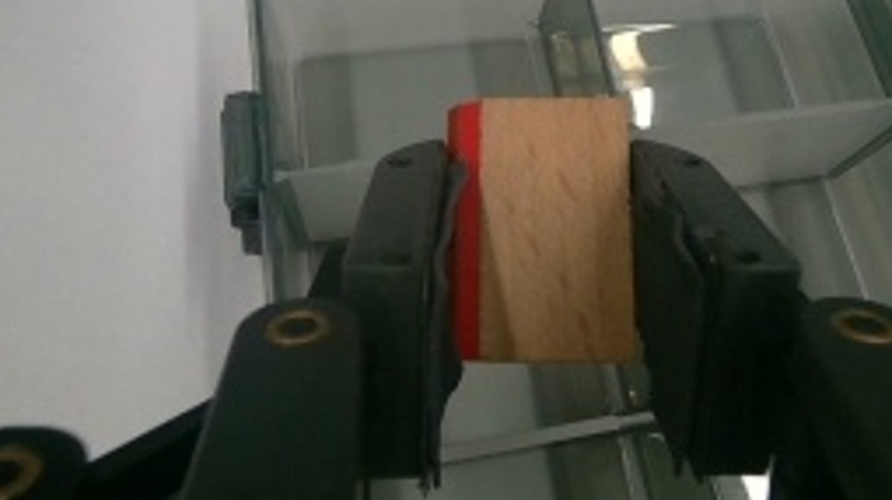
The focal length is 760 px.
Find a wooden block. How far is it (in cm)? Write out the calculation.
Position in the image: (540, 263)
Edge pixels: (538, 98), (545, 357)
Span in the image = √((545 - 538)² + (357 - 98)²) = 259 px
Physical span ≈ 2.9 cm
Depth = focal length · physical span / span in the image = 760 · 2.9 / 259 = 8.5 cm
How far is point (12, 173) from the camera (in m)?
0.17
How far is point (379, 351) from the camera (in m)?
0.07
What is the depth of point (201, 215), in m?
0.17
